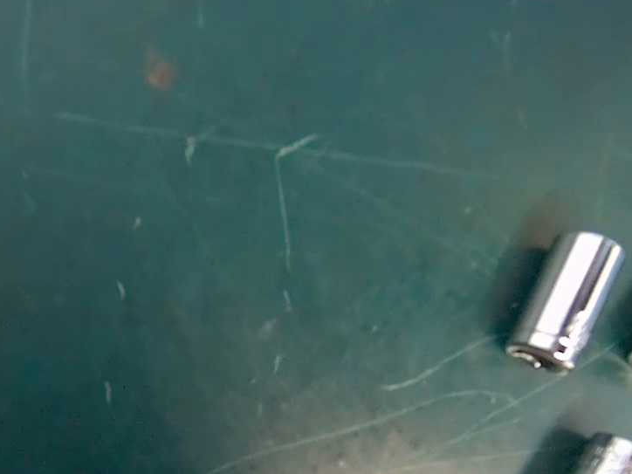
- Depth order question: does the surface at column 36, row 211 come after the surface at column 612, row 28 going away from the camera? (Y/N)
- N
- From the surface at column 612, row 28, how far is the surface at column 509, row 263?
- roughly 1.7 inches
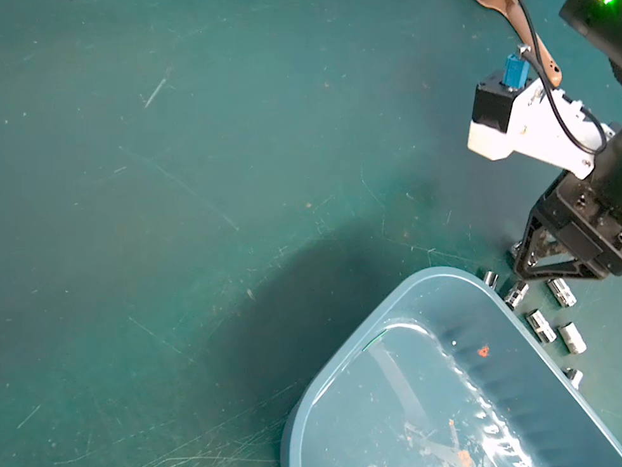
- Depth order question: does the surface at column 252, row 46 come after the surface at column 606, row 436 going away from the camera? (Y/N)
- Y
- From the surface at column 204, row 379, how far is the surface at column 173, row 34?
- roughly 8.4 inches
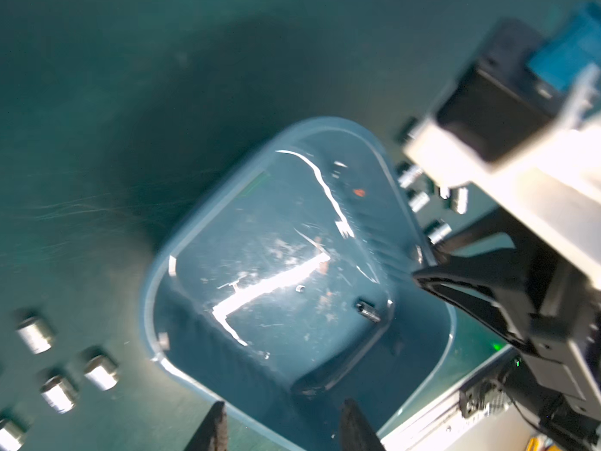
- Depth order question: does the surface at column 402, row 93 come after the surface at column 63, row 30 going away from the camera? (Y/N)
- Y
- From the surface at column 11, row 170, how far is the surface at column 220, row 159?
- roughly 4.3 inches
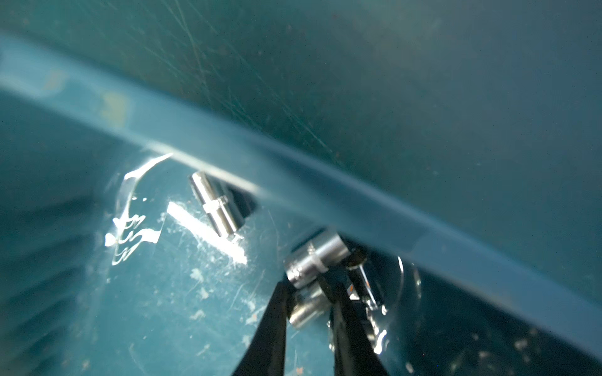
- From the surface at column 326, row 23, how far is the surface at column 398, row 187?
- roughly 2.6 inches
